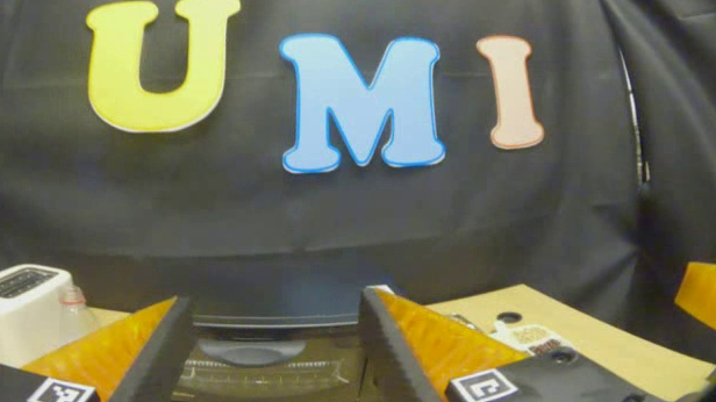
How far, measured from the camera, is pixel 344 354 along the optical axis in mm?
419

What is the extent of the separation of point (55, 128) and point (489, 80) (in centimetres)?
106.8

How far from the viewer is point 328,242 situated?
0.808 meters

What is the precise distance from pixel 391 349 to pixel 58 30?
0.968m

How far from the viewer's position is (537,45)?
93.4 cm

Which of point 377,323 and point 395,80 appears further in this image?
point 395,80

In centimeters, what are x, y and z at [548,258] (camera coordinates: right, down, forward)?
(57.4, 21.5, 100.2)

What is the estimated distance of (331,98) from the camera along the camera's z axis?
0.772 metres

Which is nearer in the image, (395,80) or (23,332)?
(23,332)

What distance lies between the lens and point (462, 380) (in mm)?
86

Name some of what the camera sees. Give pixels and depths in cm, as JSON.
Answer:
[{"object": "black electric oven", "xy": [264, 372], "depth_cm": 40.5}, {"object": "white toaster", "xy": [14, 306], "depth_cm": 34.5}]

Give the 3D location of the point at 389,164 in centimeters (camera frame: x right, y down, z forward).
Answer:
(7.2, -9.0, 82.6)

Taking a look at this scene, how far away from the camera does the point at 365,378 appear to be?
436 mm

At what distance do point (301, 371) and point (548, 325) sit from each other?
0.510 meters

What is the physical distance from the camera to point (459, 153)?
87.5 cm

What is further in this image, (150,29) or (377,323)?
(150,29)

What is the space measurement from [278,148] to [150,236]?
0.353m

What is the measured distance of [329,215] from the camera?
2.630 ft
